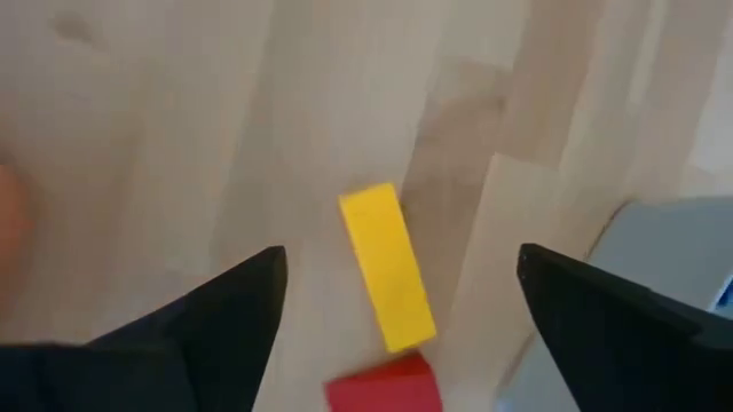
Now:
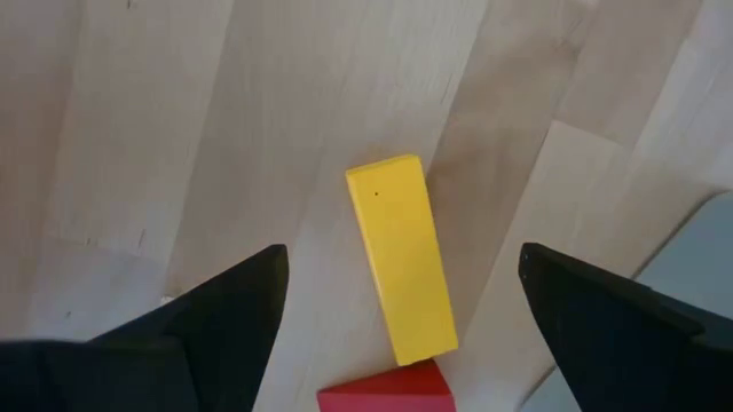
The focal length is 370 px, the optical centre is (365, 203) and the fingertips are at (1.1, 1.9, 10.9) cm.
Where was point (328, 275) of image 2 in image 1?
[327, 282]
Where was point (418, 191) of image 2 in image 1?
[394, 210]
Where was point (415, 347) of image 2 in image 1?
[402, 336]
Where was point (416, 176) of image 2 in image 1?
[391, 199]
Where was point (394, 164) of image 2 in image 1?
[374, 189]
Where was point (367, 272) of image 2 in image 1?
[359, 277]
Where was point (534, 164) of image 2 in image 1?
[482, 188]
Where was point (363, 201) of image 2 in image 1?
[352, 220]
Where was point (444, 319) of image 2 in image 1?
[424, 313]
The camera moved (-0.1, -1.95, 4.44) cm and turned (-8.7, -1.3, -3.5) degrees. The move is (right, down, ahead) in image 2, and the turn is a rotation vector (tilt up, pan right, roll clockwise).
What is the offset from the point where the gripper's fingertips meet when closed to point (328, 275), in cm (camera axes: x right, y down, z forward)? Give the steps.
Same point in image 1: (327, 282)
Lens distortion: small
Without the rotation = (327, 282) rotated by (8.7, 1.3, 3.5) degrees = (333, 222)
Parallax in y = 222 - 275 = -53 px
Pixels from centre = 222 - 203 = 19 px
Depth = (focal length · move down - pixels from centre · move ahead) / parallax = (370 · (-1.95) - 19 · 4.44) / (-53) = (-721.5 - 84.36) / (-53) = -805.86 / (-53) = 15.2 cm
Right of the camera = (x - centre x) · depth / focal length = (328 - 365) · 15.2 / 370 = -1.5 cm
Down from the camera = (y - centre y) · depth / focal length = (275 - 203) · 15.2 / 370 = 3.0 cm
From the fingertips = (right, down, depth) - fingertips = (-1.5, 3.0, 15.2) - (1.1, 1.9, 10.9) = (-2.6, 1.1, 4.3) cm
Is that point where the fingertips would close? no
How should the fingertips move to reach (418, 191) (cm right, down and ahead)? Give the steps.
Same point in image 1: (394, 210)
Lens distortion: small
Without the rotation = (394, 210) rotated by (8.7, 1.3, 3.5) degrees = (404, 156)
Parallax in y = 156 - 191 = -35 px
Pixels from centre = 156 - 203 = -47 px
Depth = (focal length · move down - pixels from centre · move ahead) / parallax = (370 · (-1.95) - (-47) · 4.44) / (-35) = (-721.5 - (-208.68)) / (-35) = -512.82 / (-35) = 14.7 cm
Right of the camera = (x - centre x) · depth / focal length = (418 - 365) · 14.7 / 370 = 2.1 cm
Down from the camera = (y - centre y) · depth / focal length = (191 - 203) · 14.7 / 370 = -0.5 cm
From the fingertips = (right, down, depth) - fingertips = (2.1, -0.5, 14.7) - (1.1, 1.9, 10.9) = (1.0, -2.4, 3.8) cm
Is that point where the fingertips would close? no
